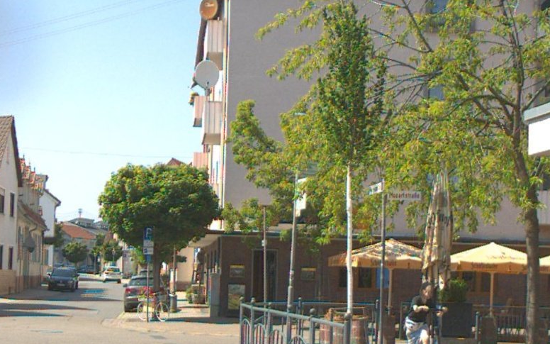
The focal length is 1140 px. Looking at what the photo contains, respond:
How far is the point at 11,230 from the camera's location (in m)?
62.3

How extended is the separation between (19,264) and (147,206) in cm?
3285

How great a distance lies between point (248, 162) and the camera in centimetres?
3480

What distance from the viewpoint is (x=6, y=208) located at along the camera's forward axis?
6014 centimetres

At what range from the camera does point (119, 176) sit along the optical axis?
3806 centimetres

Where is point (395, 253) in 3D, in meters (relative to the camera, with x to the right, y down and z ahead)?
(3.50, 2.27, 33.76)

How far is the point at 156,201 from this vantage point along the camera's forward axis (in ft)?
121

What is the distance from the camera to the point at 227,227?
40450 millimetres

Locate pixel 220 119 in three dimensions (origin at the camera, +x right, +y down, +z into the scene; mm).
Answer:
(-2009, -1806, 41702)

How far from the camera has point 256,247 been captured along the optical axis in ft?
133

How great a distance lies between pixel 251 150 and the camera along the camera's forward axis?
3507 centimetres

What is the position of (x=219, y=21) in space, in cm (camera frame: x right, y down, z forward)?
(-203, -518, 4196)

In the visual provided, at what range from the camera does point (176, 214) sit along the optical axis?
37.0 metres
